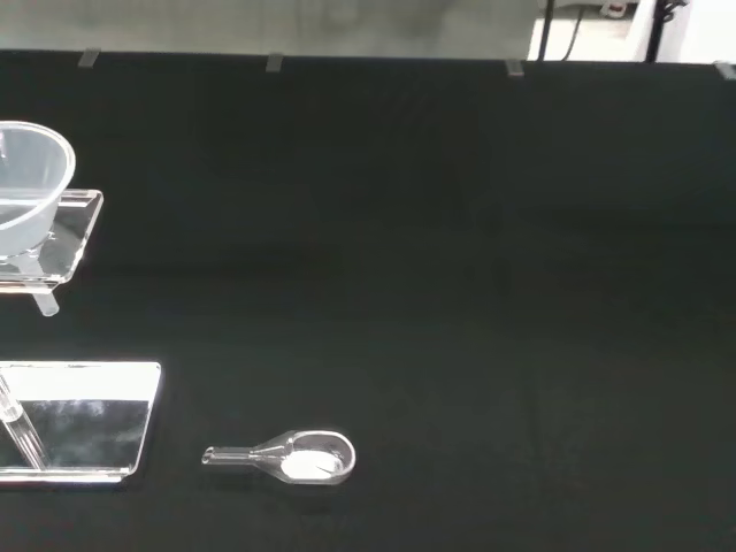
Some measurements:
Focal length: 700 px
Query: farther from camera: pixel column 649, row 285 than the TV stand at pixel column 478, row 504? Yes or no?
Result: TV stand not found.
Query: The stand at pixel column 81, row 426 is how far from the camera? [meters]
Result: 0.515
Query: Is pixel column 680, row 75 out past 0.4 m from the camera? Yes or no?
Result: Yes.
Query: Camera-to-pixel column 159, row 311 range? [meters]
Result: 0.601
